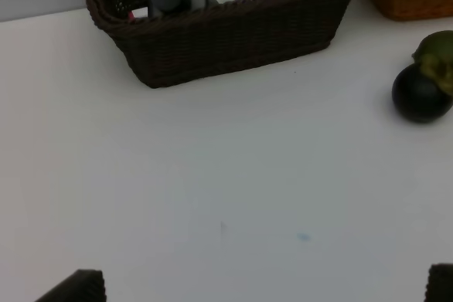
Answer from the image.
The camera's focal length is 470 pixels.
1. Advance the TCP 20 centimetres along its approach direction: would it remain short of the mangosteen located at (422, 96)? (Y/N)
Y
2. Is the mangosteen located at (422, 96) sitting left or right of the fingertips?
Right
